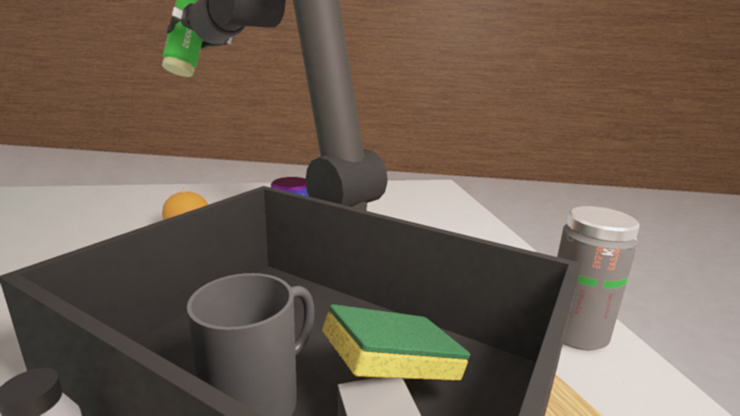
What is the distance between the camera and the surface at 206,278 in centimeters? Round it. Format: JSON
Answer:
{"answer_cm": 52}
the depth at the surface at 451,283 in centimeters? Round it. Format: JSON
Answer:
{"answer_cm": 47}
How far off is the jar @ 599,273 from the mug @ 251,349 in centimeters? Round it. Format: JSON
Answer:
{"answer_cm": 34}
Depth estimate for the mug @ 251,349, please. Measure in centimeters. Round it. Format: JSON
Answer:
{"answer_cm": 31}
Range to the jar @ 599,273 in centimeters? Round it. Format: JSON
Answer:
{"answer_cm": 43}
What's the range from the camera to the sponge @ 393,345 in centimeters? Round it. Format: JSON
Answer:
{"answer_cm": 33}
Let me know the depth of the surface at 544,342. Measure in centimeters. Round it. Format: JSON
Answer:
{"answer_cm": 29}
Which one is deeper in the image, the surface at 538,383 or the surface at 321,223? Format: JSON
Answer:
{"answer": "surface at 321,223"}
